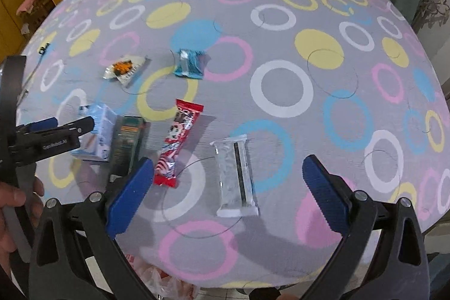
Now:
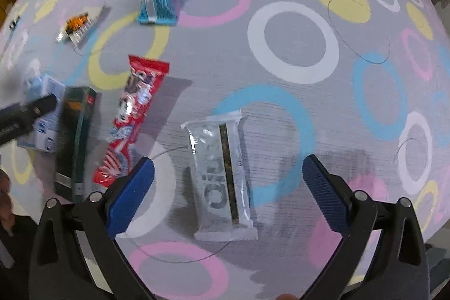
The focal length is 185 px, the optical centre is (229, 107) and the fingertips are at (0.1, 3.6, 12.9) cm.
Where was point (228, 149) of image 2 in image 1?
[239, 157]
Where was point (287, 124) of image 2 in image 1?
[275, 143]
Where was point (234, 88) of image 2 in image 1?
[242, 121]
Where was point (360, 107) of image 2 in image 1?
[328, 130]
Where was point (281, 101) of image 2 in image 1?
[272, 129]
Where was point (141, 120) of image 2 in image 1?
[184, 140]
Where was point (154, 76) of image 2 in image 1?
[194, 113]
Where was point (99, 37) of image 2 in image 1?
[143, 82]
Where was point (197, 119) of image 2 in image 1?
[219, 140]
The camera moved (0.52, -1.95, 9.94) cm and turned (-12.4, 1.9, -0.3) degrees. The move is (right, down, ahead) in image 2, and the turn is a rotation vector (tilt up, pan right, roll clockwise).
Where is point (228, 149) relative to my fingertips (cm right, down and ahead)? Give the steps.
In image 1: (239, 157)
Lens distortion: small
Without the rotation = (239, 157) rotated by (12.4, -1.9, 0.3) degrees = (232, 116)
Parallax in y = 116 - 149 = -33 px
Pixels from centre = 116 - 107 = 9 px
Depth = (focal length × move down - pixels from centre × move ahead) / parallax = (185 × (-1.95) - 9 × 9.94) / (-33) = (-360.75 - 89.46) / (-33) = -450.21 / (-33) = 13.6 cm
Right of the camera = (x - centre x) × depth / focal length = (228 - 229) × 13.6 / 185 = -0.1 cm
Down from the camera = (y - centre y) × depth / focal length = (149 - 107) × 13.6 / 185 = 3.1 cm
From the fingertips = (right, down, depth) - fingertips = (-0.1, 3.1, 13.6) - (0.1, 3.6, 12.9) = (-0.2, -0.5, 0.7) cm
Is that point where the fingertips would close? maybe
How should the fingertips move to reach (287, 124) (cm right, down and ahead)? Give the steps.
In image 1: (275, 143)
Lens distortion: small
Without the rotation = (275, 143) rotated by (12.4, -1.9, 0.3) degrees = (268, 103)
Parallax in y = 103 - 124 = -21 px
Pixels from centre = 103 - 107 = -4 px
Depth = (focal length × move down - pixels from centre × move ahead) / parallax = (185 × (-1.95) - (-4) × 9.94) / (-21) = (-360.75 - (-39.76)) / (-21) = -320.99 / (-21) = 15.3 cm
Right of the camera ≈ 5.0 cm
Down from the camera ≈ 1.5 cm
From the fingertips = (right, down, depth) - fingertips = (5.0, 1.5, 15.3) - (0.1, 3.6, 12.9) = (4.9, -2.1, 2.4) cm
Is that point where the fingertips would close? no
